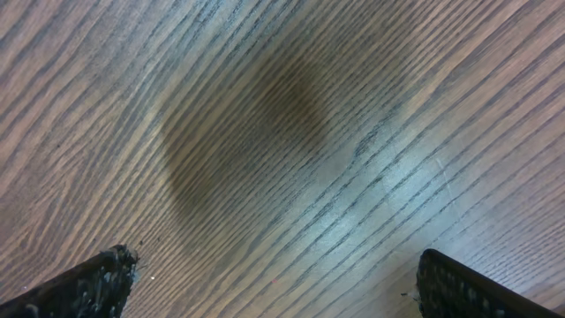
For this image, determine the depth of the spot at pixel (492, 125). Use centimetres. About 14.0 cm.
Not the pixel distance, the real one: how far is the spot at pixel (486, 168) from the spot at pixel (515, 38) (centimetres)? About 6.3 cm.
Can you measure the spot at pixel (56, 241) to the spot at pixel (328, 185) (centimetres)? About 15.7 cm.
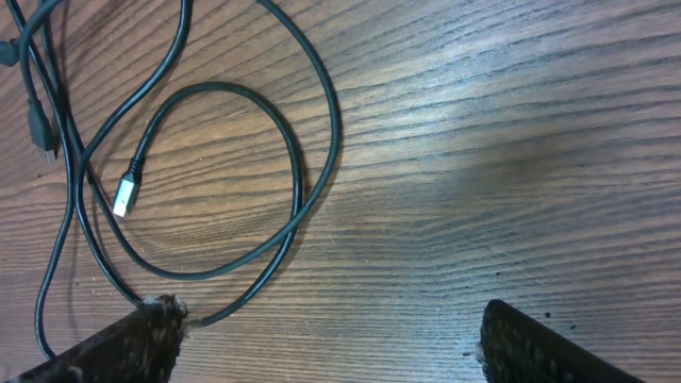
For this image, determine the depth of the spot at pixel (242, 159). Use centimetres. About 19.4 cm.
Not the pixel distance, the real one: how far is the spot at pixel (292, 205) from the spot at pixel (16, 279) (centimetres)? About 29.4 cm.
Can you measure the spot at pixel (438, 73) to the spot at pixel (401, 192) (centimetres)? About 5.5 cm.
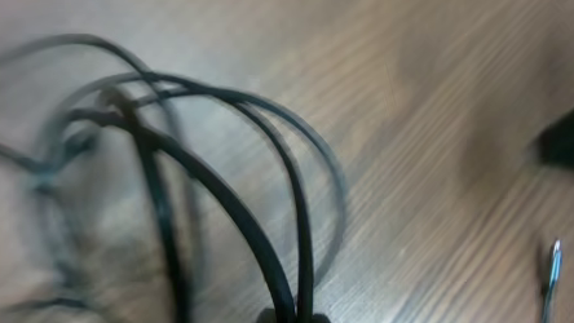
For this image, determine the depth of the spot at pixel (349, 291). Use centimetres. About 26.0 cm.
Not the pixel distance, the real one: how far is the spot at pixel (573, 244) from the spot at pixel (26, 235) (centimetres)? About 35.9 cm.
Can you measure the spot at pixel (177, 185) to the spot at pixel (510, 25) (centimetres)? About 25.8 cm.
